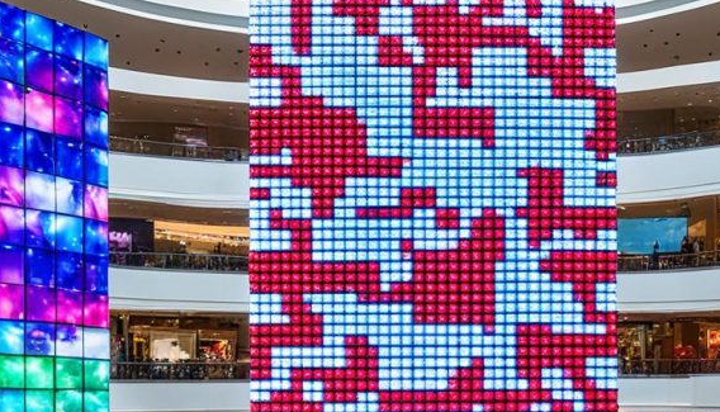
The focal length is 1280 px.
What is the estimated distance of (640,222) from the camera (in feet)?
136

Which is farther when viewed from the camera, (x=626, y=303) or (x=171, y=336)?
(x=171, y=336)

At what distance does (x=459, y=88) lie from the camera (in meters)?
24.5

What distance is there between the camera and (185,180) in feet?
134

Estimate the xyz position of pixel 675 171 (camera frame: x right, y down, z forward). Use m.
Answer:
(9.45, -1.03, 38.34)

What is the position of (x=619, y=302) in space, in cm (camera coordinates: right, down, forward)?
(768, 285, 3778)

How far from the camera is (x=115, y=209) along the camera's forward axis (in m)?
42.6

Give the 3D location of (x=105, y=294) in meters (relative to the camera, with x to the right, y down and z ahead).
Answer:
(-5.63, 1.97, 28.55)

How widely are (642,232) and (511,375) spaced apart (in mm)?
19154

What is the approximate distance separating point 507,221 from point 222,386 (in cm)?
1770

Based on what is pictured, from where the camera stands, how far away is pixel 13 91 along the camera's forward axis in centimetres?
2672

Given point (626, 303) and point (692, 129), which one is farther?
point (692, 129)

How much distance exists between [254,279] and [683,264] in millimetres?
17722

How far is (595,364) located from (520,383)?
4.69ft

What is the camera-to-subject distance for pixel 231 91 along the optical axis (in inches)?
1685

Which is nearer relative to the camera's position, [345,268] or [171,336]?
[345,268]

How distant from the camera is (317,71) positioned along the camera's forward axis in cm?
2465

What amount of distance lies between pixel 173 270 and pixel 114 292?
1.90 m

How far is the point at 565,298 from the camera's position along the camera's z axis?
78.0 feet

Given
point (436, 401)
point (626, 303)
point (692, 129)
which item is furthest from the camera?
point (692, 129)

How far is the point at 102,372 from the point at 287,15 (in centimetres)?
903

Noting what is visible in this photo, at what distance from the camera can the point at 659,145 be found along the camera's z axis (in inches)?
1539

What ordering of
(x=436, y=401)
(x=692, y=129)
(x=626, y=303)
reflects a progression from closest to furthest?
(x=436, y=401) < (x=626, y=303) < (x=692, y=129)
